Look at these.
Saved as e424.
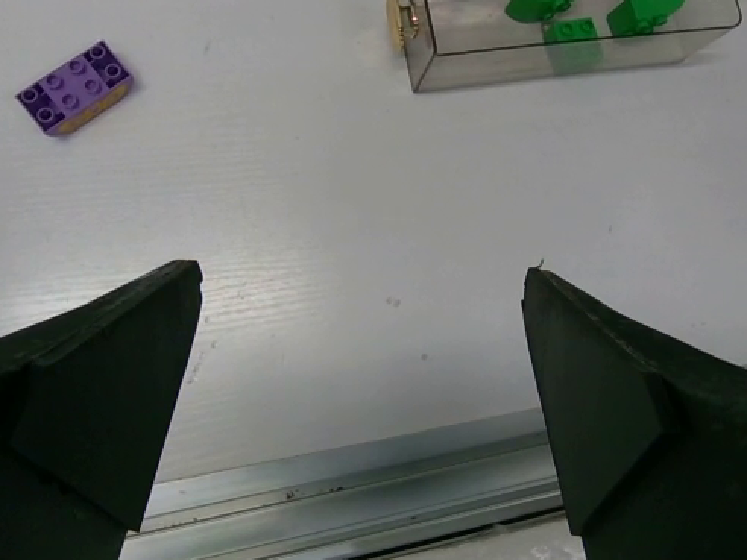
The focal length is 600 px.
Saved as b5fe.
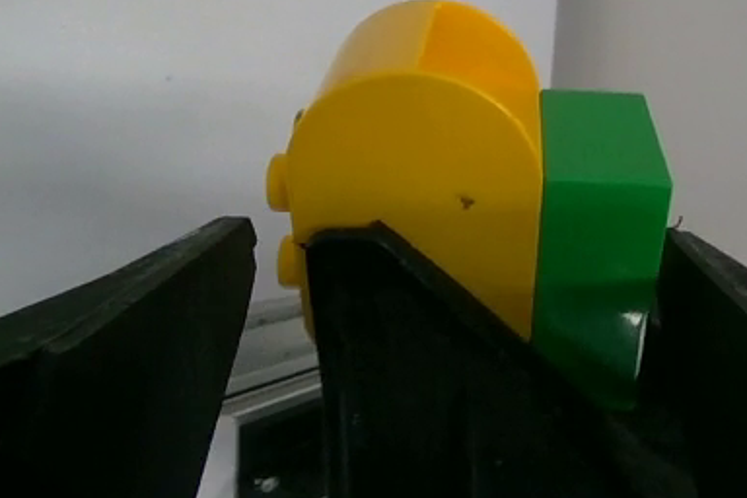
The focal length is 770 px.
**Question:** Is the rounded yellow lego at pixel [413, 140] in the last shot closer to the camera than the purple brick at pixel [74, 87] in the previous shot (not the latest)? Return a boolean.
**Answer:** true

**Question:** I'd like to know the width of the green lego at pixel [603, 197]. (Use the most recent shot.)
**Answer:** about 1.9 cm

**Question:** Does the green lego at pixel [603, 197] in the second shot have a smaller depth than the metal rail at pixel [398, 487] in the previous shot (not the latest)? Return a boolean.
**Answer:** true

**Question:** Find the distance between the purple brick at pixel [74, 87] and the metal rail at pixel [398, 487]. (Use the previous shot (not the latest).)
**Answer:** about 32.0 cm

